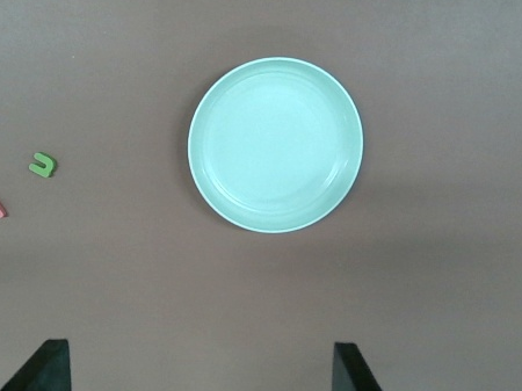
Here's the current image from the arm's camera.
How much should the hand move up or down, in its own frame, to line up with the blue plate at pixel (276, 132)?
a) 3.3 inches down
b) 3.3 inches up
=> b
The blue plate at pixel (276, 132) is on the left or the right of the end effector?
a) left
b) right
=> b
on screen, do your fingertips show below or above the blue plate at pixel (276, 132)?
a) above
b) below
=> b
